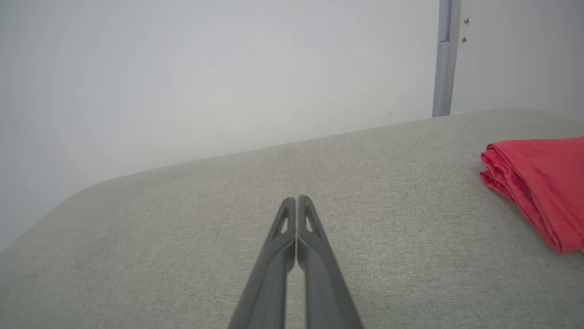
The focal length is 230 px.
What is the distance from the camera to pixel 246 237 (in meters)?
0.26

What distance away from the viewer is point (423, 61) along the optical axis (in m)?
0.53

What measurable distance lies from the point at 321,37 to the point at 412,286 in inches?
20.17

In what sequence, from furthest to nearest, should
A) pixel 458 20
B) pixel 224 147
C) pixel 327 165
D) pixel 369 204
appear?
pixel 224 147, pixel 458 20, pixel 327 165, pixel 369 204

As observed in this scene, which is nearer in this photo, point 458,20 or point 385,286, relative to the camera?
point 385,286

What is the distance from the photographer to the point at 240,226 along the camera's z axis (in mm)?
275

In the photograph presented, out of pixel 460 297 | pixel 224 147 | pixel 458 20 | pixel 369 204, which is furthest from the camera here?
pixel 224 147

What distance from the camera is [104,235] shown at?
34.3 cm

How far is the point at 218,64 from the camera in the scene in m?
0.54

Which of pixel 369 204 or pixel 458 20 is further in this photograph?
pixel 458 20

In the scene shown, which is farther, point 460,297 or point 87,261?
point 87,261

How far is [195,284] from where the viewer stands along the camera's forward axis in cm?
22.8

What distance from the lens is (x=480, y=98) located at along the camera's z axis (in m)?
0.56

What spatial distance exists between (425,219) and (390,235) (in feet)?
0.13

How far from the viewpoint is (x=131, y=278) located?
0.26 meters

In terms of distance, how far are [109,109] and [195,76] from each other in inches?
10.38

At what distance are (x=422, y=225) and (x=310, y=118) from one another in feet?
1.46

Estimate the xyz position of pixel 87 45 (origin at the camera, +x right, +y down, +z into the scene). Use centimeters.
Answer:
(-47.2, -27.2, 49.7)

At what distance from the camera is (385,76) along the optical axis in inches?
21.62

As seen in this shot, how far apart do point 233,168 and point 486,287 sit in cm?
36.6

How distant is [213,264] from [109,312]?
0.400 feet

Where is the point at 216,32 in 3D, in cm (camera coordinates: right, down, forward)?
(-16.9, -29.6, 50.3)

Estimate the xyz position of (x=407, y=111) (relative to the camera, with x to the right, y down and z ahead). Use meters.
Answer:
(0.309, -0.137, 0.591)
